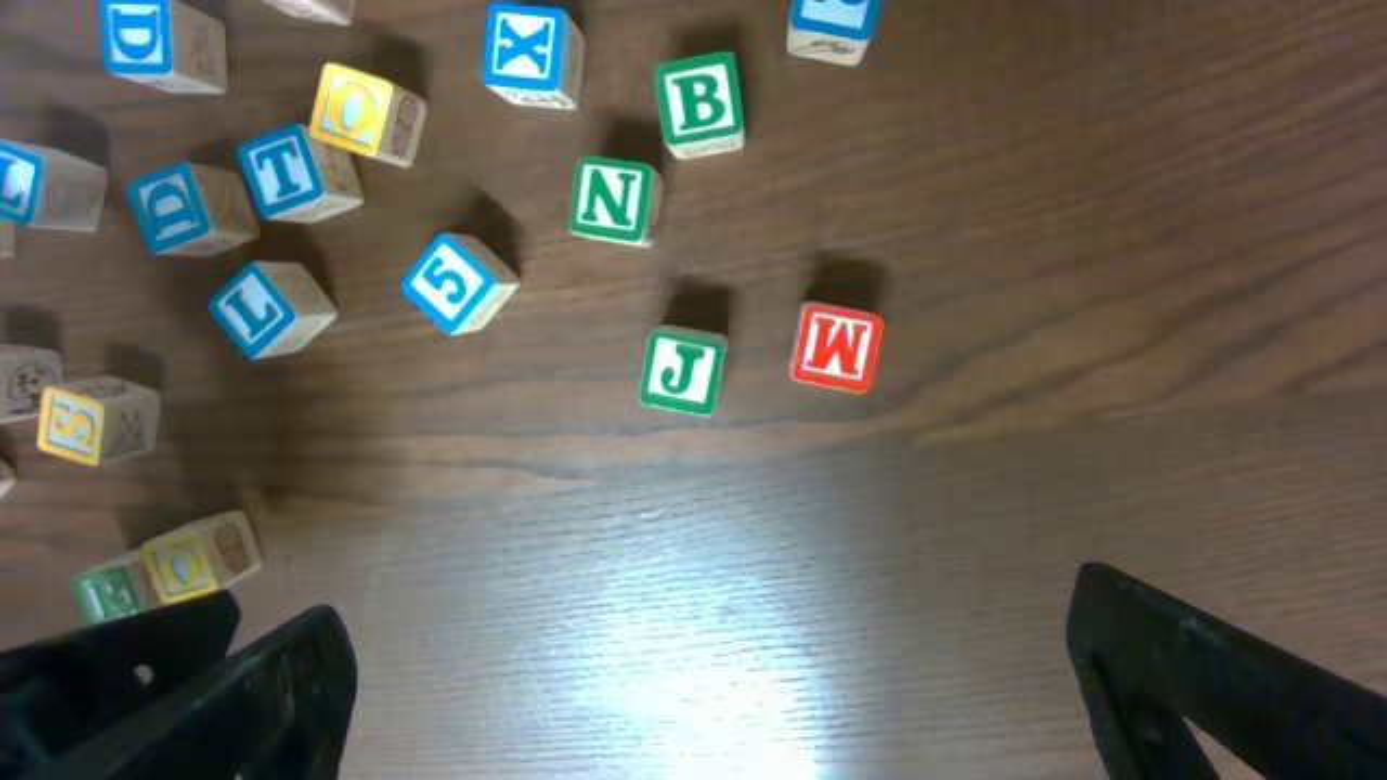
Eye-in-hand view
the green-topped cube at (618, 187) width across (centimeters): 3
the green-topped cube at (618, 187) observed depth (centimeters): 27
